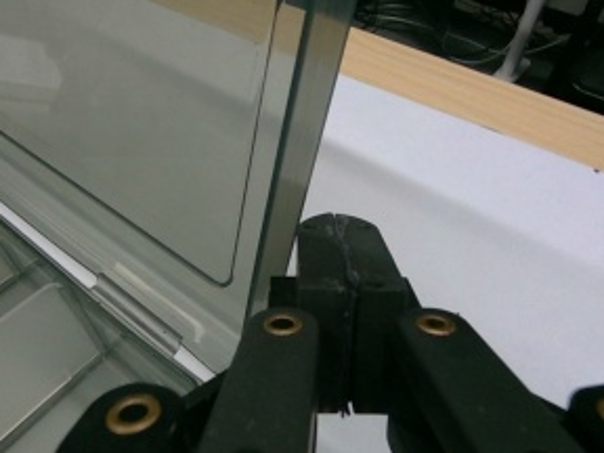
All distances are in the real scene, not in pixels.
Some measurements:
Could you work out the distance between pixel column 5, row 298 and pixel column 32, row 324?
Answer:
5.7 centimetres.
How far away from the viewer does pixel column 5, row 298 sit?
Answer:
15.9 centimetres.
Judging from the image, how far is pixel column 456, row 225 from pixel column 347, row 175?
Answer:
5.3 centimetres.
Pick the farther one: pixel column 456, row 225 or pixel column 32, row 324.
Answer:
Pixel column 456, row 225.
